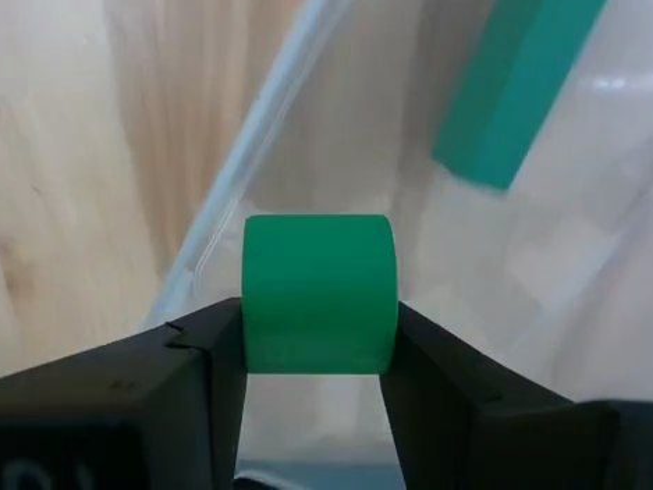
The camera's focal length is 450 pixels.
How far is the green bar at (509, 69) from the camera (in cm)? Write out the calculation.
True size ≈ 2.4 cm
Opposite edges: (475, 52), (556, 94)
Size in the image = √((556 - 475)² + (94 - 52)²) = 91 px
Distance = focal length × true size / size in the image = 450 × 2.4 / 91 = 11.9 cm
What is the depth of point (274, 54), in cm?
12.8
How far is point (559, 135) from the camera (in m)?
0.136
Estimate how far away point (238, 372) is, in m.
0.088
